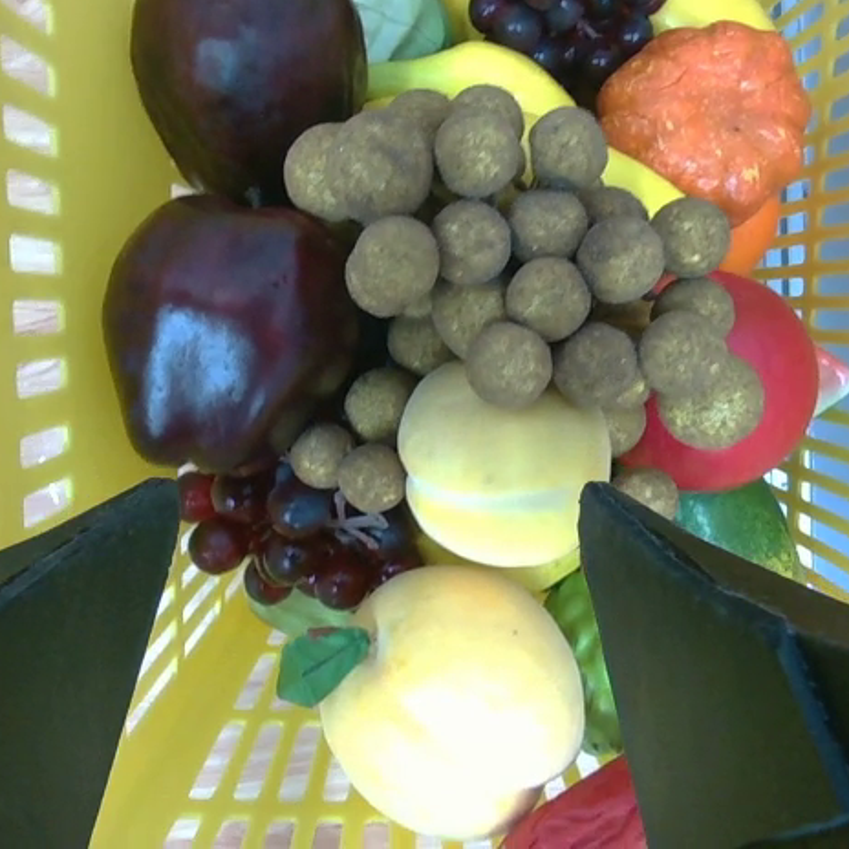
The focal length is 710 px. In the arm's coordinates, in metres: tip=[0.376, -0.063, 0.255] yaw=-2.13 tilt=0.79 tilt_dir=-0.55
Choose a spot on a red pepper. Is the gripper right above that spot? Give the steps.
Red pepper: at (604, 818)
Spot straight below the gripper: (385, 449)
Offset right in the picture ≈ 0.064 m
Offset up in the picture ≈ -0.104 m
Picture right, in the arm's axes = (cos(yaw), sin(yaw)) = (cos(-2.13), sin(-2.13)) = (-0.531, -0.848)
Picture up, in the arm's axes = (-sin(yaw), cos(yaw)) = (0.848, -0.531)
Move = offset right × picture right + offset up × picture up = 0.064 × (-0.531, -0.848) + (-0.104) × (0.848, -0.531) = (-0.122, 0.001) m
New position = tip + move = (0.376, -0.063) + (-0.122, 0.001) = (0.254, -0.062) m
Distance to move = √((-0.122)² + 0.001²) = 0.122 m
Lined up (within 0.02 m)? 0.122 ≥ 0.02, so no
